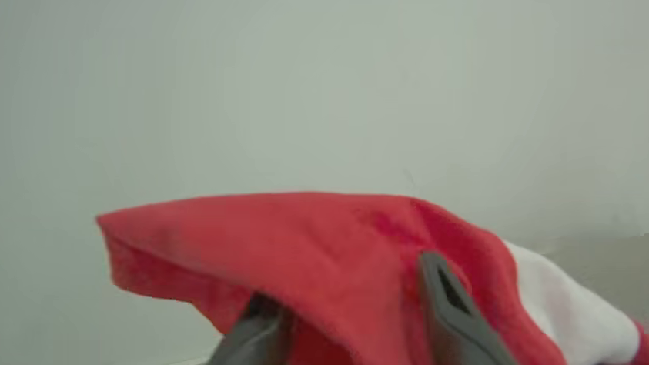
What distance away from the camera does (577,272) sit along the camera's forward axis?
0.583m

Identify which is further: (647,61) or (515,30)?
(647,61)

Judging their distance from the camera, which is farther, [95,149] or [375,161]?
[375,161]

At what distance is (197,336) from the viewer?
67.3cm

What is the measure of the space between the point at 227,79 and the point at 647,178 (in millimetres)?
1383

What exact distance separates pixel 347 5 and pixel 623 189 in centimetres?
110.9

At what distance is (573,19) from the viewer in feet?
2.638

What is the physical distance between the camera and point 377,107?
0.683 metres

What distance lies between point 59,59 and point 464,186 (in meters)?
0.744

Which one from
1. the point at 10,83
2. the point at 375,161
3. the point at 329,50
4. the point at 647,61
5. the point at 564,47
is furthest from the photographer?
the point at 647,61

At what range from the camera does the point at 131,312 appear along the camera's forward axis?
23.91 inches

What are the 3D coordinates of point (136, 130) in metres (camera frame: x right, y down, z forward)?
(-0.256, -0.070, 0.539)

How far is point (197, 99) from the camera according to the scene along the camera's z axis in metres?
0.560

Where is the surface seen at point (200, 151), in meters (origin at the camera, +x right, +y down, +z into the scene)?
(-0.184, -0.045, 0.582)

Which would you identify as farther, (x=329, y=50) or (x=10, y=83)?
(x=329, y=50)

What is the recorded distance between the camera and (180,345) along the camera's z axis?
0.664 meters

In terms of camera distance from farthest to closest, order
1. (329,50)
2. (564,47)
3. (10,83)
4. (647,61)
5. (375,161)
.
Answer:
(647,61) > (564,47) > (375,161) > (329,50) > (10,83)

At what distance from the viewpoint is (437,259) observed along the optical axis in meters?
0.097

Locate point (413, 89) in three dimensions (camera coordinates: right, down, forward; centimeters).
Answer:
(16.4, -16.8, 70.1)

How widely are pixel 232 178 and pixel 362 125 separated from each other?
9.55 inches

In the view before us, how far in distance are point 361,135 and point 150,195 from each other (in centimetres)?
35.9

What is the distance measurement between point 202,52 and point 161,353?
0.510m

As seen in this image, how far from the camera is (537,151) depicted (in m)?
0.898
